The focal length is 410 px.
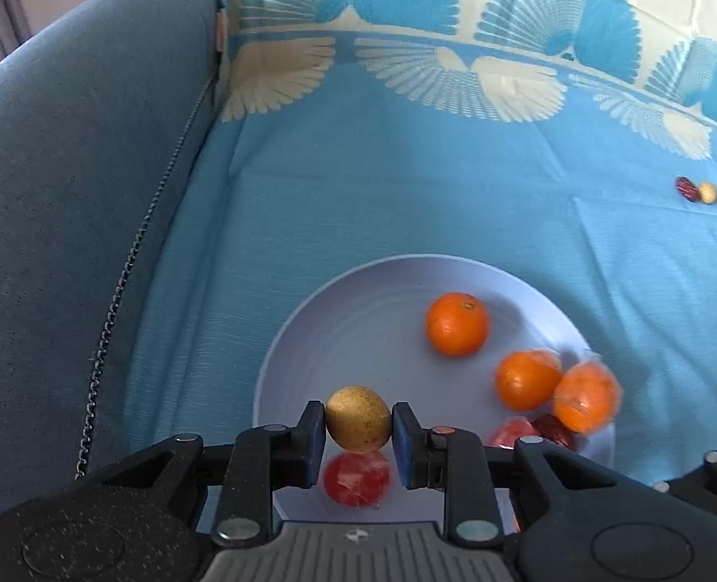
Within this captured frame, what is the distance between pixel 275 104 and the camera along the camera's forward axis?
382 millimetres

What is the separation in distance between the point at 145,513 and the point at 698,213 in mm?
511

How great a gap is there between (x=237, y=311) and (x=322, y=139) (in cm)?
18.9

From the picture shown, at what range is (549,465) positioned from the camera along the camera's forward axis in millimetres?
76

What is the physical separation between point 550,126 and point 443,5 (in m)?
0.198

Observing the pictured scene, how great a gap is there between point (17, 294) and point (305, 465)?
0.150 metres

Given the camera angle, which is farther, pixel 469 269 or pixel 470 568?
pixel 469 269

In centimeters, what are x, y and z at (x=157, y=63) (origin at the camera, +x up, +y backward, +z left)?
(18.8, -26.4, 16.3)

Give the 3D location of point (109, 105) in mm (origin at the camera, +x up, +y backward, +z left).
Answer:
(126, -211, 164)

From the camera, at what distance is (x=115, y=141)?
21.4 centimetres

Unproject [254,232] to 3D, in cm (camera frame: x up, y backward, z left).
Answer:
(4.2, -27.8, 7.3)

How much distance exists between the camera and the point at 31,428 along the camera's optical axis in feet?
0.404

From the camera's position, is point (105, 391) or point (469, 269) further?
point (469, 269)

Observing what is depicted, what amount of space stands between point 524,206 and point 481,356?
0.152 m

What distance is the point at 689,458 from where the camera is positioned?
0.189m

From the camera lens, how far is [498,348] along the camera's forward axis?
0.752 feet

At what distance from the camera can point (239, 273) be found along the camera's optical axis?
0.256 m

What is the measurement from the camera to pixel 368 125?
0.363m

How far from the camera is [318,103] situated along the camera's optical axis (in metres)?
0.383

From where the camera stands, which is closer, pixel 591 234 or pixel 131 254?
pixel 131 254

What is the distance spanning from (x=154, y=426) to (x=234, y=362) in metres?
0.059

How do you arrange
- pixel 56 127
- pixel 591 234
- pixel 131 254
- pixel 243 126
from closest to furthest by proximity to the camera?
pixel 56 127 → pixel 131 254 → pixel 591 234 → pixel 243 126

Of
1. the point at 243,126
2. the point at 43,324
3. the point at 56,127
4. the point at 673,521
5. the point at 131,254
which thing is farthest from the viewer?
the point at 243,126
